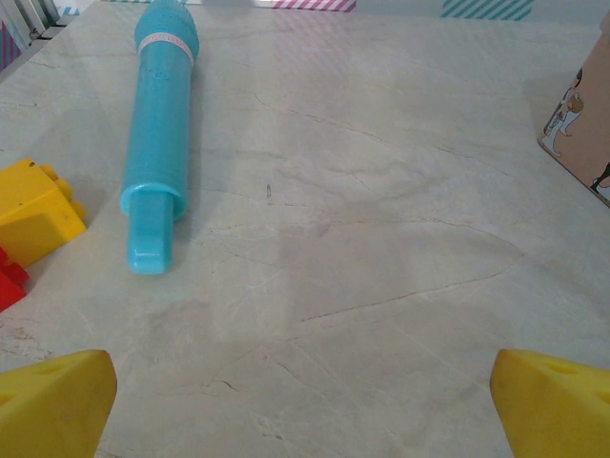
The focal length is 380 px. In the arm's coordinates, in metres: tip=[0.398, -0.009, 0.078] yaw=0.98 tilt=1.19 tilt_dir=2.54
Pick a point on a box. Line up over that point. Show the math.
Box: pixel (575, 135)
Where the gripper would land: (297, 433)
Gap right in the image ~ 0.163 m
Gap up in the image ~ 0.149 m
Image right, in the arm's axes = (cos(yaw), sin(yaw)) = (cos(0.98), sin(0.98)) = (0.557, 0.830)
Image up, in the arm's axes = (-sin(yaw), cos(yaw)) = (-0.830, 0.557)
Move = gap right * image right + gap up * image up = 0.163 * (0.557, 0.830) + 0.149 * (-0.830, 0.557) = (-0.033, 0.218) m
Target = tip + move = (0.398, -0.009) + (-0.033, 0.218) = (0.365, 0.209) m
Distance to move = sqrt((-0.033)**2 + 0.218**2) = 0.220 m
Lined up before moving (within 0.02 m)? 0.220 >= 0.02, so no
